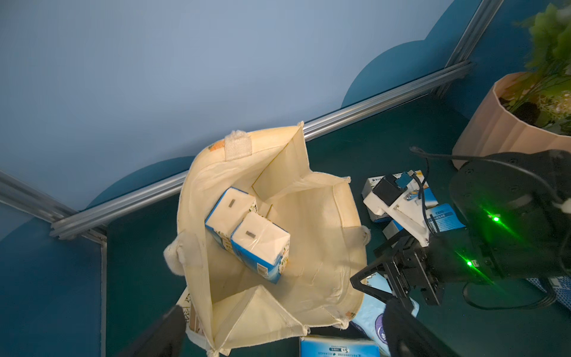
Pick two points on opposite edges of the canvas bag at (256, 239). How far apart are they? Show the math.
Physical size: about 28.2 cm
Opposite edges: (163, 252), (362, 225)
Size in pixels = sqrt((362 - 163)^2 + (252 - 225)^2) = 201 px
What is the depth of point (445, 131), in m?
0.622
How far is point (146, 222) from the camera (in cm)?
51.8
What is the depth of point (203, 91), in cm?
41.0
